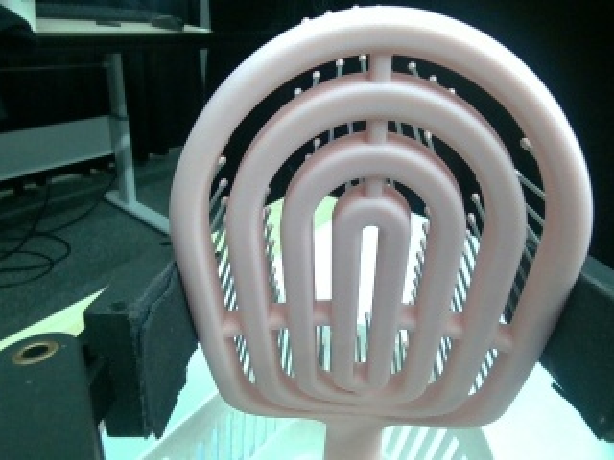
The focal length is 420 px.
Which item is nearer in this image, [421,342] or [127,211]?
[421,342]

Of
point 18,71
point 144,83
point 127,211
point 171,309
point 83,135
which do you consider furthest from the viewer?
point 144,83

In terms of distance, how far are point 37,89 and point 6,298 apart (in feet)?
2.279

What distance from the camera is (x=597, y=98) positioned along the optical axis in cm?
105.2

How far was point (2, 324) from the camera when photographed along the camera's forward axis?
3.825ft

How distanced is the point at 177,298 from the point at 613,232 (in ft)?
4.452

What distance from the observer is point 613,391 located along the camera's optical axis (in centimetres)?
6.6

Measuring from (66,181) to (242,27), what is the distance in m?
1.114

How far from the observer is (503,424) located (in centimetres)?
28.0

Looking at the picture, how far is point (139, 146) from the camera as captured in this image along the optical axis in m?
2.097

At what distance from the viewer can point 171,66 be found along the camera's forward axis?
2.088 metres

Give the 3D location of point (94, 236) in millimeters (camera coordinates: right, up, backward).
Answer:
(-786, -25, -1571)

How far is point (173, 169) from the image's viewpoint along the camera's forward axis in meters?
2.145

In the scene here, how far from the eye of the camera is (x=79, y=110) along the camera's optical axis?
157.2 cm

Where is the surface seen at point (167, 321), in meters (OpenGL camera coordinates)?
(-0.026, -0.017, -0.078)

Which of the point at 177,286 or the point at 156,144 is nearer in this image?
the point at 177,286

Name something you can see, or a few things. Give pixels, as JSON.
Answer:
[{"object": "brush", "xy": [380, 221]}]

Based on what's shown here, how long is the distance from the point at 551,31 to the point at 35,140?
1619 millimetres
